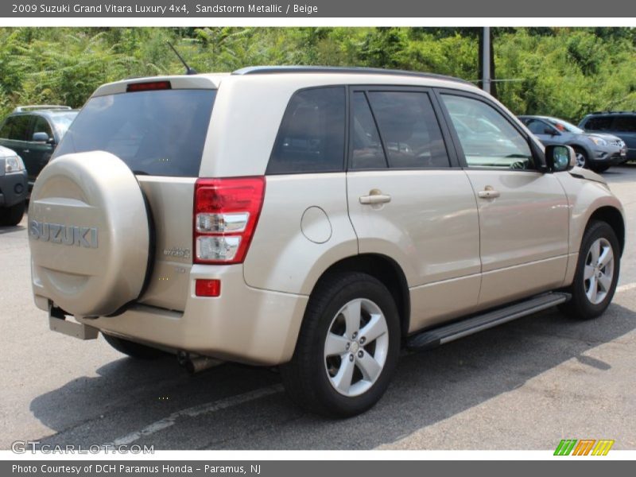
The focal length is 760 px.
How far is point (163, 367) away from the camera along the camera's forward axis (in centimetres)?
509

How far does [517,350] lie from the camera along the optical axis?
5391 millimetres

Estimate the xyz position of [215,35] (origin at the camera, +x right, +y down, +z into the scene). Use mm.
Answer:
(-3890, -7674, 28797)

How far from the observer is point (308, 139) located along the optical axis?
4027 mm

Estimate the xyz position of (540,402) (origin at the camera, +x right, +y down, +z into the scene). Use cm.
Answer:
(128, 94, 438)

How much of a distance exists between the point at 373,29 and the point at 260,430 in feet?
92.5

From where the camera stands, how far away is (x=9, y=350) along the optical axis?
5441mm

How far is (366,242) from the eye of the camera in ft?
13.2

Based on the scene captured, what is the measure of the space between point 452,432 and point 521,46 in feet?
103

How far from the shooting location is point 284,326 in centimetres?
373

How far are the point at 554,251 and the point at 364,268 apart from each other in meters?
1.86

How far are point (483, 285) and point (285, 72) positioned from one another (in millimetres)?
1882

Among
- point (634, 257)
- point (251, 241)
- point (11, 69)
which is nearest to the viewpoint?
point (251, 241)

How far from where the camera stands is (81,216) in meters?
3.75

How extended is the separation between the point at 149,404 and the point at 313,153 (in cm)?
176

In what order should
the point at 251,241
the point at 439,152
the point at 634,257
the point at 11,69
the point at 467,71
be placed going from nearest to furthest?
the point at 251,241 < the point at 439,152 < the point at 634,257 < the point at 11,69 < the point at 467,71

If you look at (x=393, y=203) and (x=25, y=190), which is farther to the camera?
(x=25, y=190)

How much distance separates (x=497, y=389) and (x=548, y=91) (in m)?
27.6

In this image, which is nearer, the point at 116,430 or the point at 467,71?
the point at 116,430

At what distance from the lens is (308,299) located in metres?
3.85

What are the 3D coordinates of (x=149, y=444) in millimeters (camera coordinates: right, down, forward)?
(-857, 1048, 3887)

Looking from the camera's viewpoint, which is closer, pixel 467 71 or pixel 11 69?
pixel 11 69

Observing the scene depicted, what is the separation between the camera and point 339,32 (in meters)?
31.8
